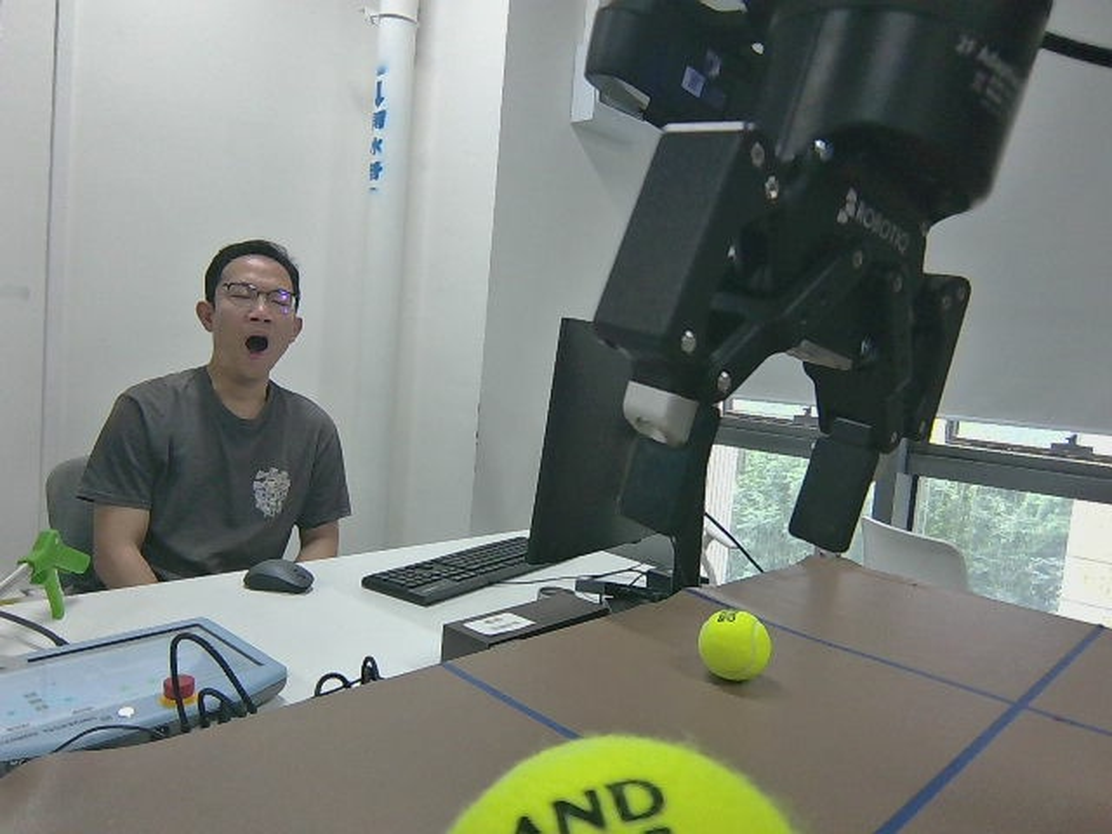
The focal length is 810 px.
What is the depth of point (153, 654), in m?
0.91
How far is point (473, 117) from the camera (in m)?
2.31
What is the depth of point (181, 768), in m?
0.55
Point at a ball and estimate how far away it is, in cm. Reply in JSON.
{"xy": [735, 643], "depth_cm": 77.0}
